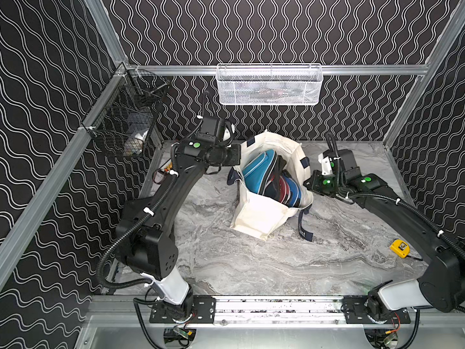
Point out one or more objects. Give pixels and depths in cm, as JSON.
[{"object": "white wire mesh basket", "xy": [269, 83], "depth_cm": 129.6}]
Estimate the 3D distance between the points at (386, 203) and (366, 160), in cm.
68.0
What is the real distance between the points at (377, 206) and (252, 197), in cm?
34.2
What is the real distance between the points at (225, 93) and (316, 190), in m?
0.489
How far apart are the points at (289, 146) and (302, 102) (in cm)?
18.8
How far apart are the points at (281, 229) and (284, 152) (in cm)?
30.3
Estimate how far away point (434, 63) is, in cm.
91.3
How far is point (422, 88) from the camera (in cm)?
99.7
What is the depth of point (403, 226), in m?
0.497
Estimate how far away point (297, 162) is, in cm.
88.5
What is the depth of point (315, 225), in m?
0.946
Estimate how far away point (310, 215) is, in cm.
97.3
